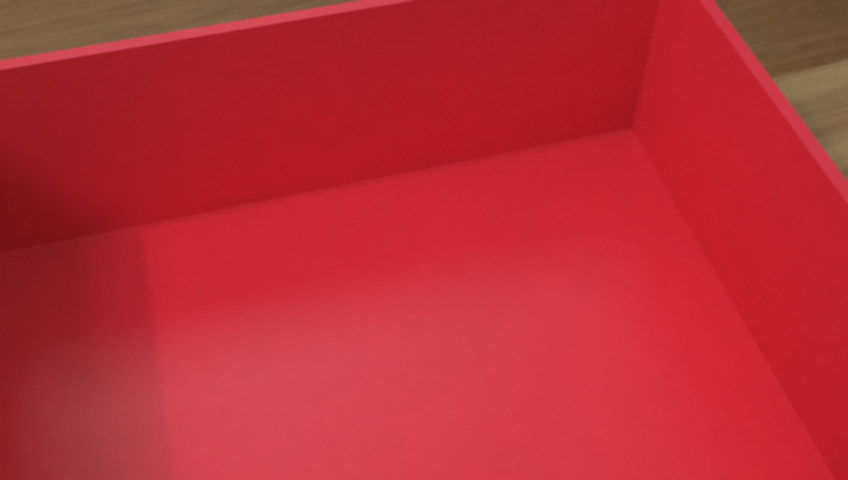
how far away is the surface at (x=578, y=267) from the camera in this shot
Approximately 35.1cm
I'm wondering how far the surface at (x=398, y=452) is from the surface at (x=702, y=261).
Approximately 12.8cm
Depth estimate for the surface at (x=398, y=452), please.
Approximately 30.5cm
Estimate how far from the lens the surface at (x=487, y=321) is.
Approximately 33.6cm
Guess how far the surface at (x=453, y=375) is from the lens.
Approximately 32.3cm
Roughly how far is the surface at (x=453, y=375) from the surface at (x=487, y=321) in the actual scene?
Approximately 2.4cm
